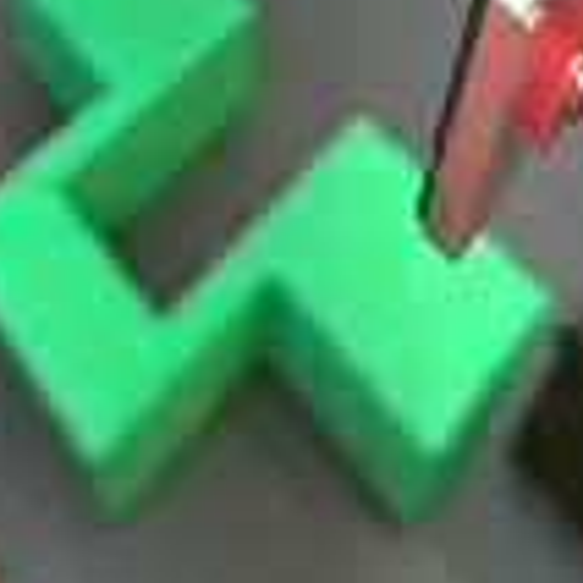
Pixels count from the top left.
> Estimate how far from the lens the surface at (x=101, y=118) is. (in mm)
225mm
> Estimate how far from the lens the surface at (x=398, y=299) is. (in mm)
211mm
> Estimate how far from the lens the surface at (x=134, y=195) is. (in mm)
246mm
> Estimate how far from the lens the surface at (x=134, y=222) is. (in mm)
248mm
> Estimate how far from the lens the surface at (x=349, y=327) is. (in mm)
206mm
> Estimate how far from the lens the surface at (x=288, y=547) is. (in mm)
215mm
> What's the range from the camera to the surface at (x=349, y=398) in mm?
211mm
